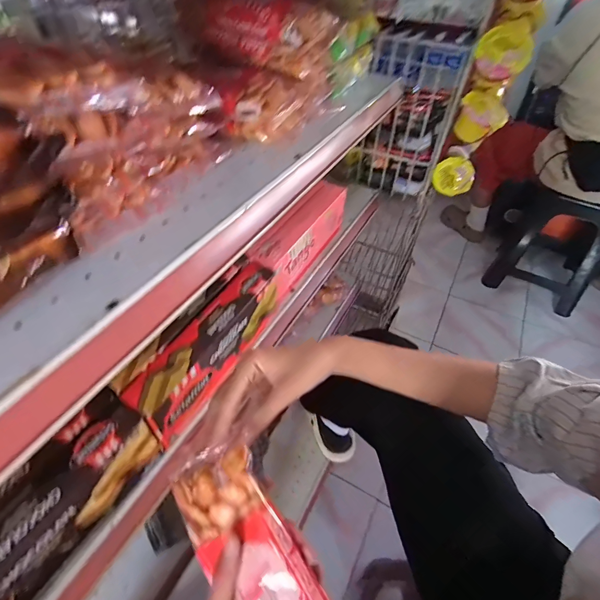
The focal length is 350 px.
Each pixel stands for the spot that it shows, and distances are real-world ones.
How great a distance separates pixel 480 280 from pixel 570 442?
1294mm

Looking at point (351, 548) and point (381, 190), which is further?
point (351, 548)

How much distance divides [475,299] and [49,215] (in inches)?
59.81

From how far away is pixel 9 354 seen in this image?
205mm

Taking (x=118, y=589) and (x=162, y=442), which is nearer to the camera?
(x=162, y=442)

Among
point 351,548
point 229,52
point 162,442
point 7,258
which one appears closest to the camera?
point 7,258

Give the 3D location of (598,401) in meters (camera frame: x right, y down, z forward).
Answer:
(0.237, 0.081, 0.280)

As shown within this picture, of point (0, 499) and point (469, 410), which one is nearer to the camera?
point (0, 499)

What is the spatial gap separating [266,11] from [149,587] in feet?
2.39

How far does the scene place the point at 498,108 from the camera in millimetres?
565

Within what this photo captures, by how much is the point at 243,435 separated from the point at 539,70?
59.49 inches

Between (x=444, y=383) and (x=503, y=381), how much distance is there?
5.5 centimetres

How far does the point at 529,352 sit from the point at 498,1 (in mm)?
1265

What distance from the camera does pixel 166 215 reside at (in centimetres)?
29.3

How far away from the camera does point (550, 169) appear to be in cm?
114.5

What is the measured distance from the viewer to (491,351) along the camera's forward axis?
1.43 m

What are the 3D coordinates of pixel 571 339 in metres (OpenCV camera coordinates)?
(1.007, 0.148, 1.311)

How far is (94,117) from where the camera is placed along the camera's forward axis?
24.8cm

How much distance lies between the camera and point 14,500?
0.842ft

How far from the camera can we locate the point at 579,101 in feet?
3.35

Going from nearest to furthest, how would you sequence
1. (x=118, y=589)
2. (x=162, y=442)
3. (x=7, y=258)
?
(x=7, y=258), (x=162, y=442), (x=118, y=589)

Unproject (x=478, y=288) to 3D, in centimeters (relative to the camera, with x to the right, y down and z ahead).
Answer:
(73.2, -4.6, 144.5)

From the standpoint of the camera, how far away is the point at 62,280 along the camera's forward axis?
0.776ft
